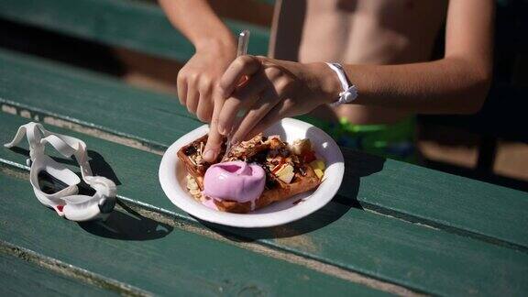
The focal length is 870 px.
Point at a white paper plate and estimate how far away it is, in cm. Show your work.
Pixel: (272, 210)
Opposite edges: (164, 190), (344, 171)
Apparent size = √((344 - 164)² + (190 - 171)²) = 181 px
Real size ≈ 21.2 cm
Distance from the camera = focal length · real size / apparent size = 870 · 21.2 / 181 = 101.9 cm
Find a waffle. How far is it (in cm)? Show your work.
Pixel: (262, 158)
Opposite edges: (181, 161), (319, 180)
Apparent size = √((319 - 181)² + (180 - 161)²) = 139 px
Real size ≈ 16.6 cm
Distance from the camera = focal length · real size / apparent size = 870 · 16.6 / 139 = 103.9 cm
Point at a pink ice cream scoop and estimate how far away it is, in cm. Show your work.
Pixel: (235, 181)
Opposite edges: (203, 181), (265, 181)
Apparent size = 265 - 203 = 62 px
Real size ≈ 7.0 cm
Distance from the camera = focal length · real size / apparent size = 870 · 7.0 / 62 = 98.2 cm
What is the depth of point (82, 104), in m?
1.214
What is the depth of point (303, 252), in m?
0.969
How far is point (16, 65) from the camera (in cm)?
131.3
